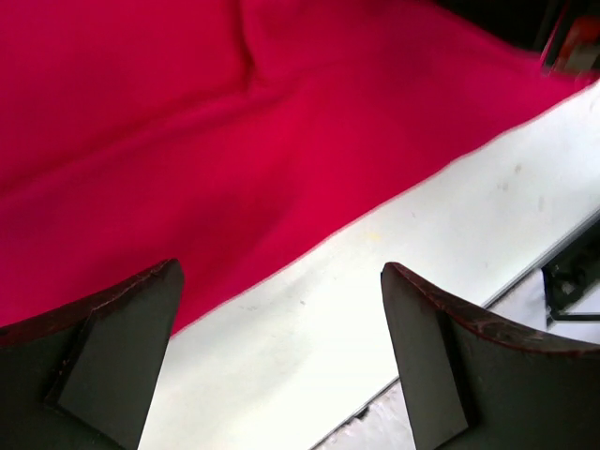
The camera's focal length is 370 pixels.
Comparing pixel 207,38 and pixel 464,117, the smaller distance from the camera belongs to pixel 207,38.
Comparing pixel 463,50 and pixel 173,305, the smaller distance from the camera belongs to pixel 173,305.
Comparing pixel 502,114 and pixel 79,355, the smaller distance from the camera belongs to pixel 79,355.
